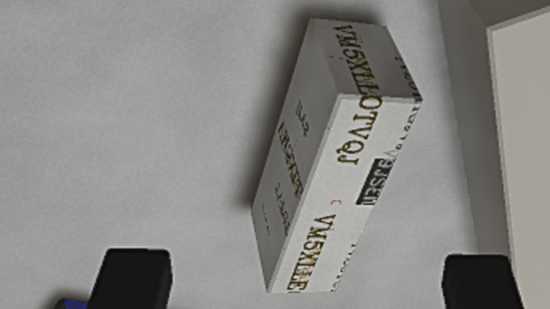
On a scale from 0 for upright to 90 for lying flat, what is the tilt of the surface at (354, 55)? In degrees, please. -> 0
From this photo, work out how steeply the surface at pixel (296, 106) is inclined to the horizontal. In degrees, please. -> 90
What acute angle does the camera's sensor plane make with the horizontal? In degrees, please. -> 46
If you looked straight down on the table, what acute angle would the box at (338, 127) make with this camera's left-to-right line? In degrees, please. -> 77
